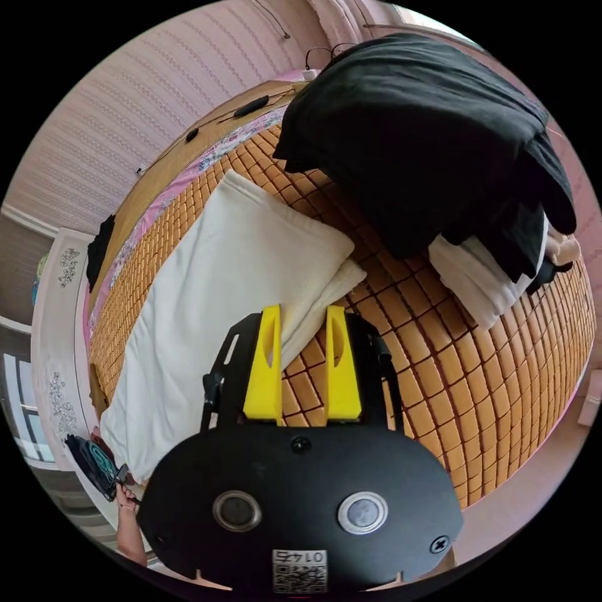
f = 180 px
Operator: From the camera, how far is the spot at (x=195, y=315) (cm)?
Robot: 20.9 cm
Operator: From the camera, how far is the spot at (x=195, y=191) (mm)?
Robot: 296 mm
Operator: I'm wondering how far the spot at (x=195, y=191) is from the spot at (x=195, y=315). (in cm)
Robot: 29.3 cm
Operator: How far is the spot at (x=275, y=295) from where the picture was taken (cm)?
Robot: 17.0 cm
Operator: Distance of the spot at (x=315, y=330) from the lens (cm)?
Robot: 15.6 cm
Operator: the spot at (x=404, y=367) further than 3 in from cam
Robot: yes
